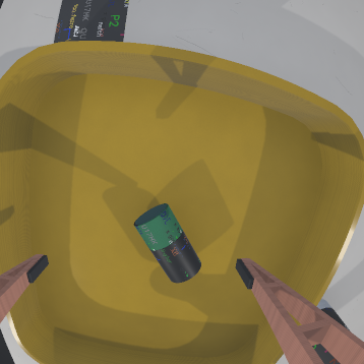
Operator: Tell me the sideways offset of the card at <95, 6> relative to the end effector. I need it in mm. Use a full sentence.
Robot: The sideways correction needed to align the end effector with the card at <95, 6> is 37 mm left.
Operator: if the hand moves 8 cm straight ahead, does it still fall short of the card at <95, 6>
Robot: no
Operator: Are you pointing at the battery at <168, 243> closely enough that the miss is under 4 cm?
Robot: yes
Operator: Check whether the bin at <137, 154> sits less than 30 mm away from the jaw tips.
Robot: no
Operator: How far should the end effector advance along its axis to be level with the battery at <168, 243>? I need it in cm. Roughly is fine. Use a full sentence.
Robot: Ignoring sideways offset, the battery at <168, 243> is ahead of the fingertips along the gripper's axis by 3 cm.
